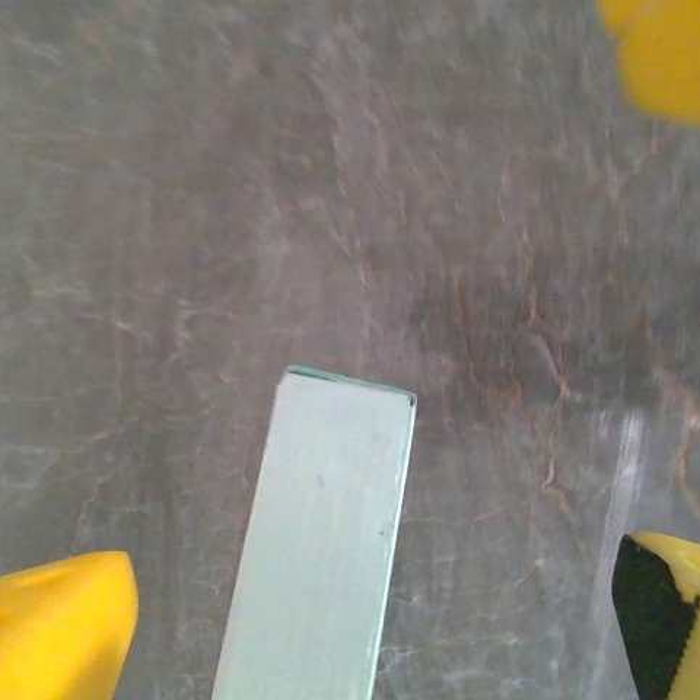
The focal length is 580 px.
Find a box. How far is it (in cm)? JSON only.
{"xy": [321, 540], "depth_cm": 16.1}
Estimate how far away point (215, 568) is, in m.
0.255
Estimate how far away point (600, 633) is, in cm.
25.6
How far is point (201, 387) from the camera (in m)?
0.275
